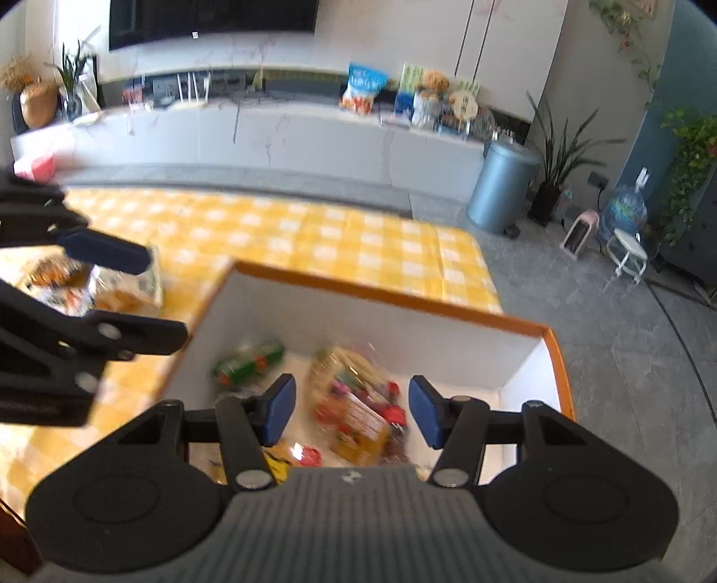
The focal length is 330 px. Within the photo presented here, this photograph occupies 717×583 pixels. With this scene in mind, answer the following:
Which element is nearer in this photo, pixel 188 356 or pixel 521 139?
pixel 188 356

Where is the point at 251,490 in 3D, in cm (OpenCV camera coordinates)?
(-1.8, 3.4, 5.2)

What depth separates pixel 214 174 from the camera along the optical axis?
142.7 cm

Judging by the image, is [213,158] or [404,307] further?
[213,158]

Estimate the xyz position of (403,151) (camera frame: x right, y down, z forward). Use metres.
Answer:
(0.228, -0.680, 1.406)

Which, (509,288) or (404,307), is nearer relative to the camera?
(404,307)

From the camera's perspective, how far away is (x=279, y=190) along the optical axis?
1.395 meters

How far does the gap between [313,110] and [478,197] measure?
853 millimetres

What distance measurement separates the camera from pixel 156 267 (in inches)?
14.20

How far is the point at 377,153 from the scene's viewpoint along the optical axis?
1.423 meters

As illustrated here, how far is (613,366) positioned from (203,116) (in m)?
2.033

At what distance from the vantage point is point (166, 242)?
44.1 cm

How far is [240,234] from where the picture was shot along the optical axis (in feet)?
1.557

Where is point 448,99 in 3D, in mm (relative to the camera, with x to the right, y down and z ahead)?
(454, -965, 1351)

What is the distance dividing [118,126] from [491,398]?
197.5 centimetres

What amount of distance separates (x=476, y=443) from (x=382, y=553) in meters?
0.041

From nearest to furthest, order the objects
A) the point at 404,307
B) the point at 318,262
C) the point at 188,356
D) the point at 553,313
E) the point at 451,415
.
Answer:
the point at 451,415 < the point at 188,356 < the point at 404,307 < the point at 318,262 < the point at 553,313

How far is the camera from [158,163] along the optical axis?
4.716ft

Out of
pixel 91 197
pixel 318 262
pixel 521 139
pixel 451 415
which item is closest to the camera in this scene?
pixel 451 415

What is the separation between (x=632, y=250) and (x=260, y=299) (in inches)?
74.26

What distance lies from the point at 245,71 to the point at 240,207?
1.359m

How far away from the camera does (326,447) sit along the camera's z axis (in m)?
0.263

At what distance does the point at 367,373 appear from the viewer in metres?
0.275
